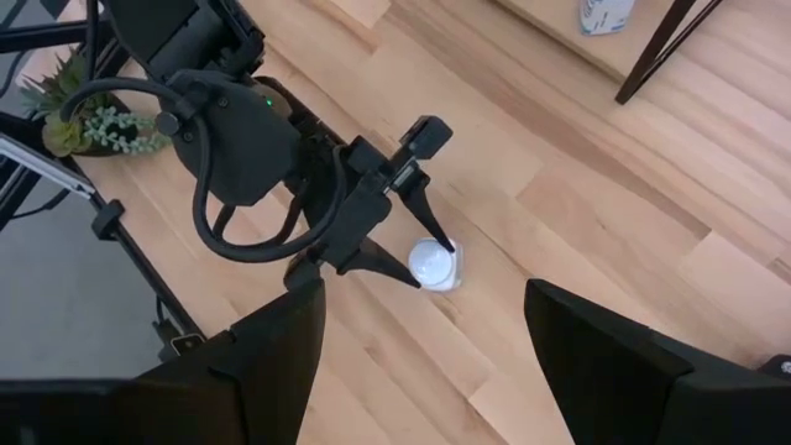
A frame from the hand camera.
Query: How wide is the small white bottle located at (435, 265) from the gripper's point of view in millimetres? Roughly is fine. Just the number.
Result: 44
